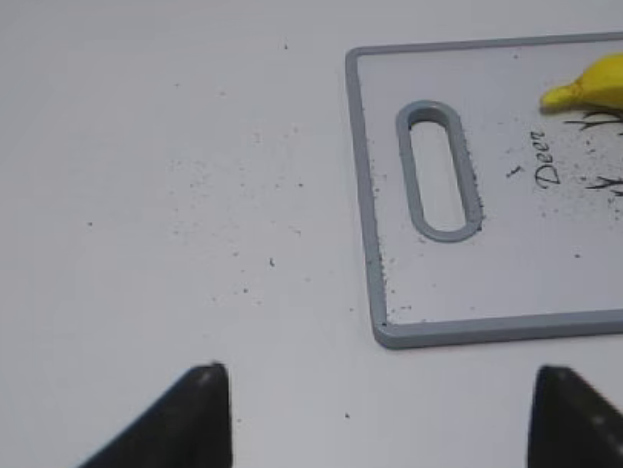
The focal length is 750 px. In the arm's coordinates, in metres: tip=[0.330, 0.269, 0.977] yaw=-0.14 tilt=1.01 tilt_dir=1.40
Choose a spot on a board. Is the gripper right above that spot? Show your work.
Board: at (392, 230)
Spot straight below the gripper: below the picture
Offset right in the picture ≈ 0.021 m
Offset up in the picture ≈ 0.201 m
Picture right, in the arm's axes = (cos(yaw), sin(yaw)) = (cos(-0.14), sin(-0.14)) = (0.990, -0.140)
Picture up, in the arm's axes = (-sin(yaw), cos(yaw)) = (0.140, 0.990)
Move = offset right * picture right + offset up * picture up = 0.021 * (0.990, -0.140) + 0.201 * (0.140, 0.990) = (0.049, 0.196) m
Goal = tip + move = (0.330, 0.269) + (0.049, 0.196) = (0.379, 0.465) m
Length of the move = sqrt(0.049^2 + 0.196^2) = 0.202 m
Lined up (within 0.02 m)? 0.202 >= 0.02, so no
